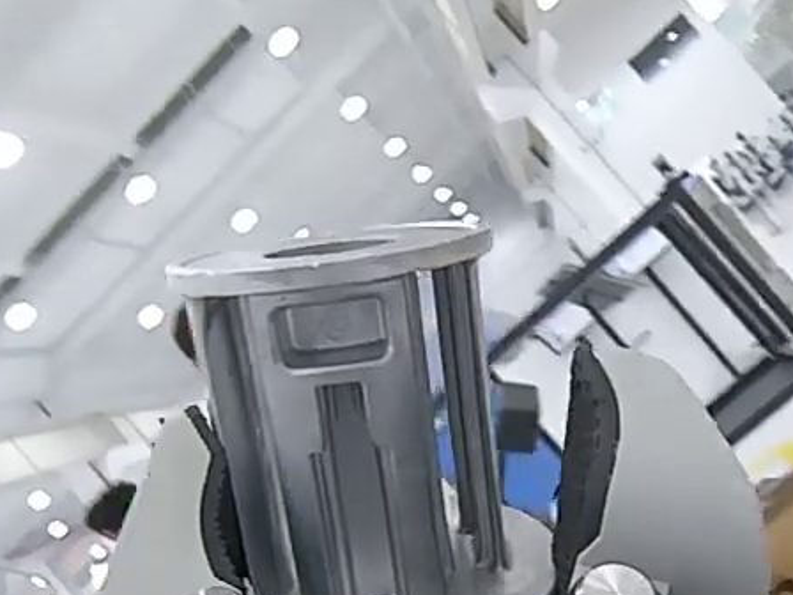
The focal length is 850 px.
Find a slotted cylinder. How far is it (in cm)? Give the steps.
Location: (349, 445)
Edges: (232, 481), (497, 435)
Apparent size = √((497 - 232)² + (481 - 435)²) = 269 px
True size ≈ 3.5 cm
Depth = focal length × true size / apparent size = 850 × 3.5 / 269 = 11.1 cm
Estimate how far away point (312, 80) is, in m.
5.244
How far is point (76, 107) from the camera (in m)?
4.189
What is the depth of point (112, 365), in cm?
565.3
